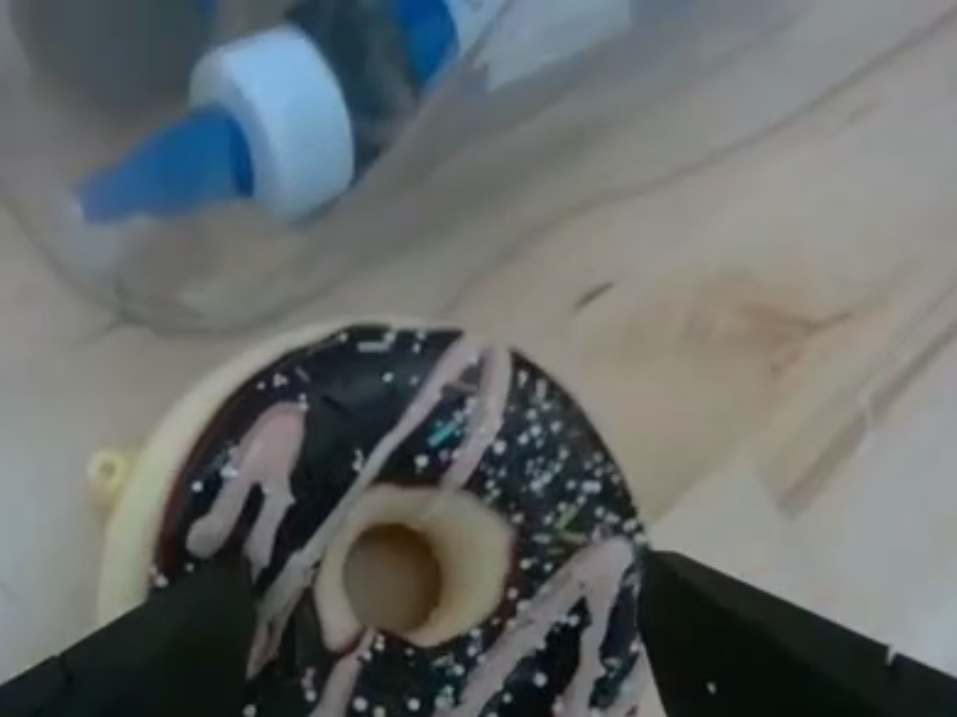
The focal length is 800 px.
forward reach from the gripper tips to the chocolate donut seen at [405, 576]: 0.6 centimetres.
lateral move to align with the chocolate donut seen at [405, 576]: 0.7 centimetres left.
